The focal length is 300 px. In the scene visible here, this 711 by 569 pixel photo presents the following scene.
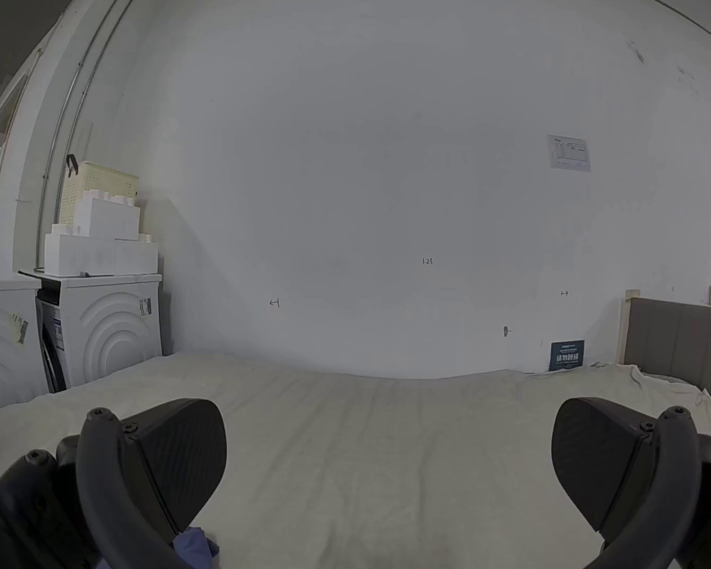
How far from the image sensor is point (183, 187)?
134.9 centimetres

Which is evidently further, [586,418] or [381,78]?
[381,78]

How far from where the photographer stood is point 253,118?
1.258 meters

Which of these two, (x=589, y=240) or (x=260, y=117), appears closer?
(x=589, y=240)

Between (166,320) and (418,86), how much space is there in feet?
5.625

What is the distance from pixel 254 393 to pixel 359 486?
0.529m

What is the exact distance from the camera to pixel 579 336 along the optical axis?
3.446ft

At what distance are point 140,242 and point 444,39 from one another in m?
1.750

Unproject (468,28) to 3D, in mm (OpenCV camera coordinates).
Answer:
(535, -1284, 1036)

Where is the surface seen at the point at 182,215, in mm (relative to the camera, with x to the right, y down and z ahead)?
(-900, -328, 1356)

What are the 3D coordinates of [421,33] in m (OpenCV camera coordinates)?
(0.291, -1.232, 1.083)

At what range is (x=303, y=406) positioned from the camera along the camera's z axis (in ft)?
2.815

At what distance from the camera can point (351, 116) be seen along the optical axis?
3.849ft

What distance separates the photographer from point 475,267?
3.684 feet

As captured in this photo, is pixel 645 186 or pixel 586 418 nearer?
pixel 586 418

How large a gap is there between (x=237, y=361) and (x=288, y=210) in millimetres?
685

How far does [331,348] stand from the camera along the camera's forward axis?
1.241 metres

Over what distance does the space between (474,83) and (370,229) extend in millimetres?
839

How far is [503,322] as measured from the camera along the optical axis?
1.112 meters

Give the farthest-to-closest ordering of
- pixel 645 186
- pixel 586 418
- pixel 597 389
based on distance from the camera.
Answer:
pixel 645 186, pixel 597 389, pixel 586 418

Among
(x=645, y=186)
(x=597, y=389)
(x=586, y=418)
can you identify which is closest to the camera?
(x=586, y=418)

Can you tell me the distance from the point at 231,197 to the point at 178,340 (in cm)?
79.0

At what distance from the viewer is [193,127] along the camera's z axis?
132.6 centimetres
